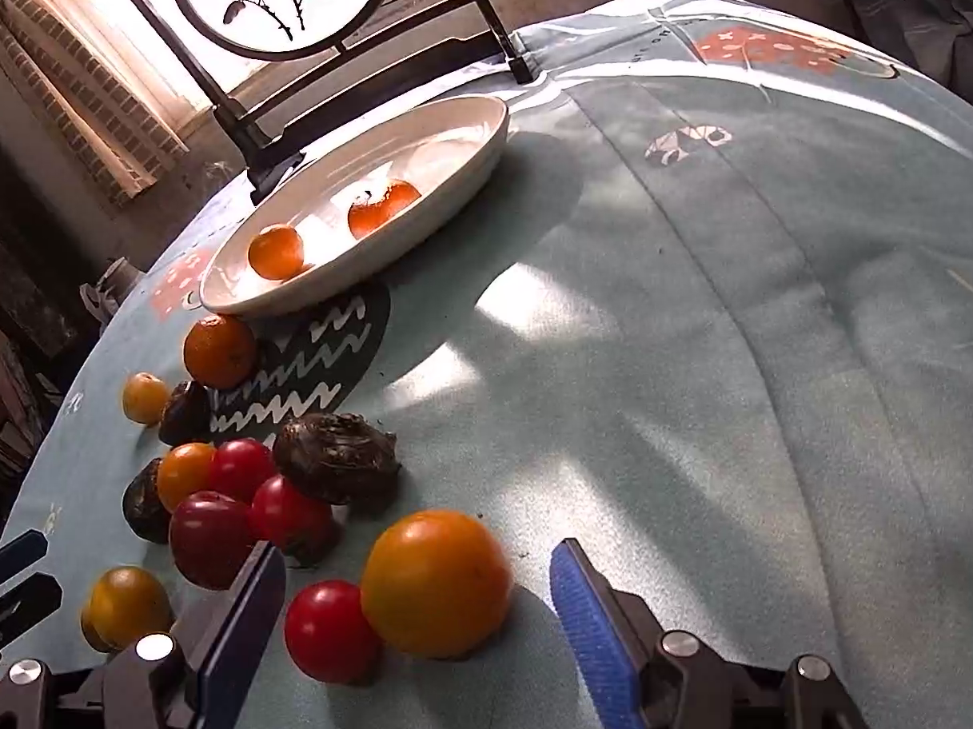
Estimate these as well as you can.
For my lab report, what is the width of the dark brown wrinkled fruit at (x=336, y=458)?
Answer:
43 millimetres
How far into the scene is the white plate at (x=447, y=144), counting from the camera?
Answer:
346 millimetres
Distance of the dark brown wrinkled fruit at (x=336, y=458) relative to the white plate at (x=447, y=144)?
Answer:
302 millimetres
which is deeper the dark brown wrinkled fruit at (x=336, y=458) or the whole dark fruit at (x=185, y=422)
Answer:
the whole dark fruit
